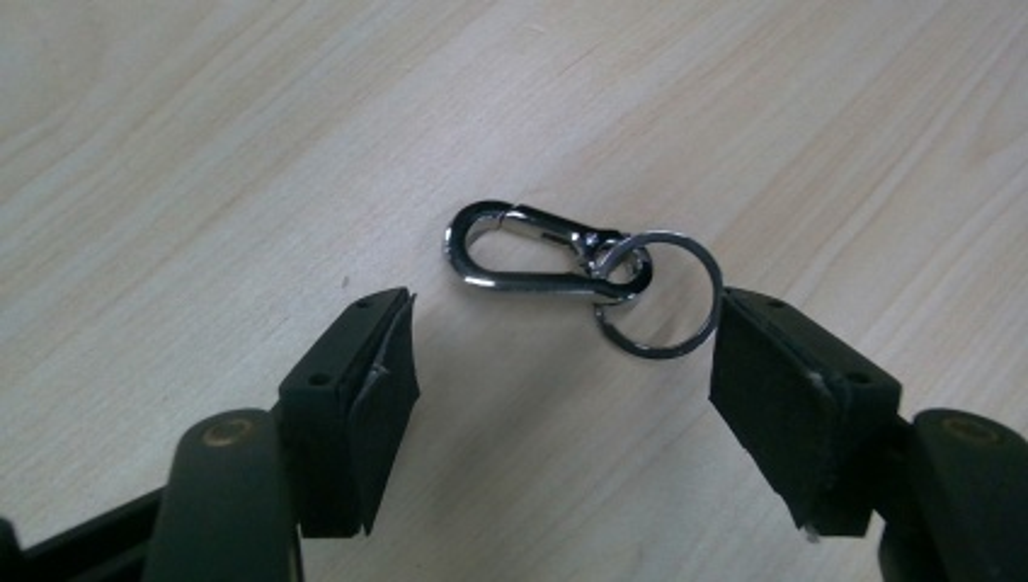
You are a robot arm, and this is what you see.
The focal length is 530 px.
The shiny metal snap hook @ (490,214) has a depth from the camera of 4.8 in.
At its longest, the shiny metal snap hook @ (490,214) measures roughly 1.9 in.
